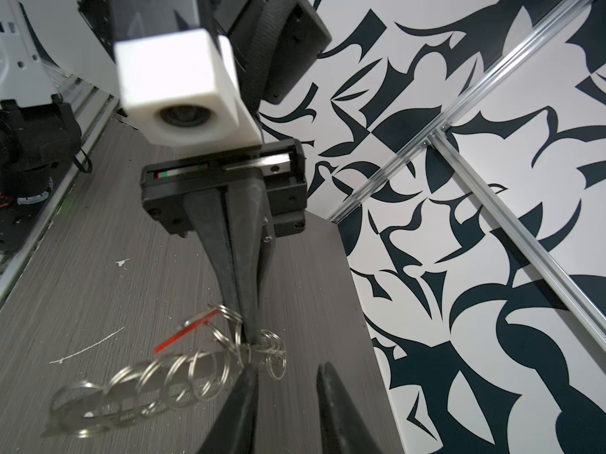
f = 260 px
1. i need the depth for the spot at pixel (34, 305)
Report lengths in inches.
around 11.6 inches
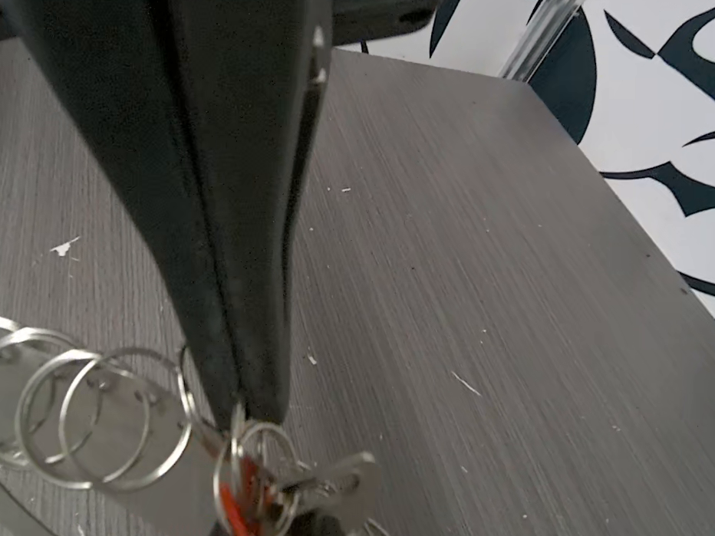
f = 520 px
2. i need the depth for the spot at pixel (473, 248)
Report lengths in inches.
around 19.4 inches
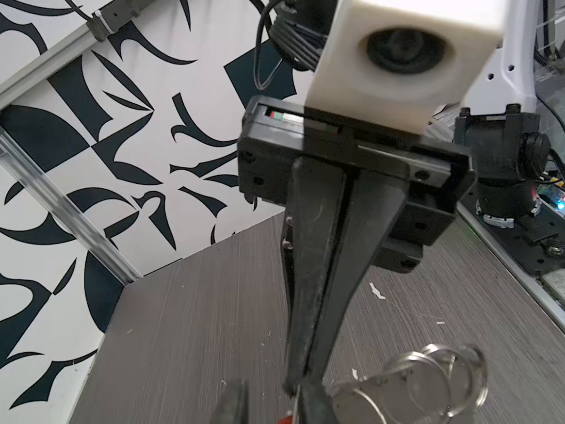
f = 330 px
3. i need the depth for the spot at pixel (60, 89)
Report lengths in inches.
around 24.2 inches
